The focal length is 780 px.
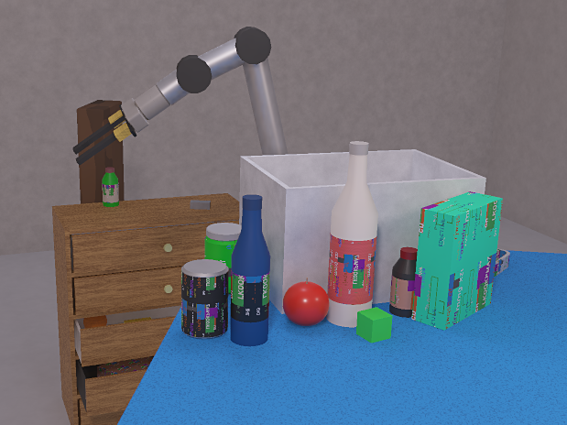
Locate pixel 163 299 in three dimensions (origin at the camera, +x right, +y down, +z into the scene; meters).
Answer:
(-0.394, 0.284, 2.563)

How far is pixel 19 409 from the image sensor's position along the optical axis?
2738 mm

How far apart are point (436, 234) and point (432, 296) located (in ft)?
0.346

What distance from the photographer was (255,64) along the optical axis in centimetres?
150.7

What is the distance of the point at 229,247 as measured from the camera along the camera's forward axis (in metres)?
1.379

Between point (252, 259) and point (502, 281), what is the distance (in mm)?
592

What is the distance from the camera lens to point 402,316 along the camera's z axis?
1336 millimetres

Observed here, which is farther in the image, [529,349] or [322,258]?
[322,258]

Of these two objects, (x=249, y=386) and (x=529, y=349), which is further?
(x=529, y=349)

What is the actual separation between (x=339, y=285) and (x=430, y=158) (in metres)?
0.415

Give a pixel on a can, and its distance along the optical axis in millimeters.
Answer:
[204,299], 1203 millimeters

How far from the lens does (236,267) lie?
3.873ft

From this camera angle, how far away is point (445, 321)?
128.5 centimetres

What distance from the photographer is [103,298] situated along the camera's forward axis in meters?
2.479

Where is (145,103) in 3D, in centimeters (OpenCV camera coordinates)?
(-26.6, -20.8, 150.4)

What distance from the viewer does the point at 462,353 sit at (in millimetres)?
1210

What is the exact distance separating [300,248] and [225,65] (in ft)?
1.371

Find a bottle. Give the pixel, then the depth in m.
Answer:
(353,244), 1.250 m

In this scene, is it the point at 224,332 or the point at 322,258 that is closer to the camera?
the point at 224,332
